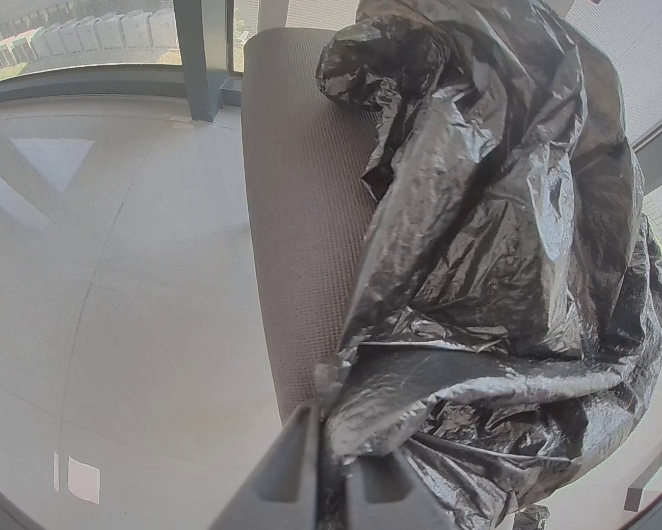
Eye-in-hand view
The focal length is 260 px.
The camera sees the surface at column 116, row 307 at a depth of 17.5 inches.
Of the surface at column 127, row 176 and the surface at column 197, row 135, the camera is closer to the surface at column 127, row 176.
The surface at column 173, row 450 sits 15.1 inches from the camera.
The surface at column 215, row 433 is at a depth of 16.4 inches.
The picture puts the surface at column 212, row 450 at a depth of 15.9 inches.
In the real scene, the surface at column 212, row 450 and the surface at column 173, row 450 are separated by 3.1 inches, point to point.
